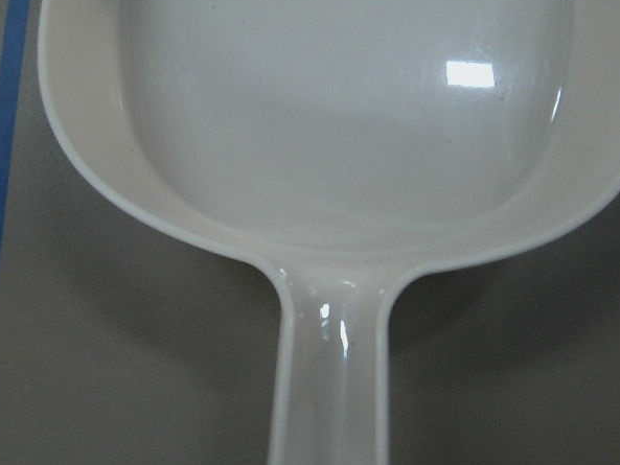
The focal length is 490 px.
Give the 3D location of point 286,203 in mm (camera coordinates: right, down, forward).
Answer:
(-10, -12, 205)

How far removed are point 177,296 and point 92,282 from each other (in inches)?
1.42

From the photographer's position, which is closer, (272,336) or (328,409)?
(328,409)

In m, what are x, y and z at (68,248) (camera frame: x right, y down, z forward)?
(-0.102, 0.007, 0.204)

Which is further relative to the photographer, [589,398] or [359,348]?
[589,398]

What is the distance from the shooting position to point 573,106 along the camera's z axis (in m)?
0.206

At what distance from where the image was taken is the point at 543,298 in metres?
0.201

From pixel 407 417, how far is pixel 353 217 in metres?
0.083

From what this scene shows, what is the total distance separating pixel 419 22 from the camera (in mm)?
218

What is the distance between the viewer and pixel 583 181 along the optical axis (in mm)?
185

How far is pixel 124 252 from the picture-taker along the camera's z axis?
0.204 m

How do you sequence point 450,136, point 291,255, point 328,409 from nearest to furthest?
point 328,409, point 291,255, point 450,136

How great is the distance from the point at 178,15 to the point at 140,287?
0.403ft

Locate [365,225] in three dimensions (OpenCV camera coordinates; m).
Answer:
(0.023, -0.003, 0.203)

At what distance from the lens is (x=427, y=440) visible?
0.192 m

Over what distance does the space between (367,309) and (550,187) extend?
3.64 inches

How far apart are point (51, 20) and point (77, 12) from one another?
0.017 m

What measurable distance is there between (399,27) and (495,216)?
9.3cm

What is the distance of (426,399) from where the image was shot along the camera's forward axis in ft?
0.638

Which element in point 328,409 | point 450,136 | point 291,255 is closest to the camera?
point 328,409

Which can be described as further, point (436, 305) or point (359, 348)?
point (436, 305)

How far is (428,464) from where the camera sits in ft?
0.625

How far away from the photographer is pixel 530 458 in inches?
7.52
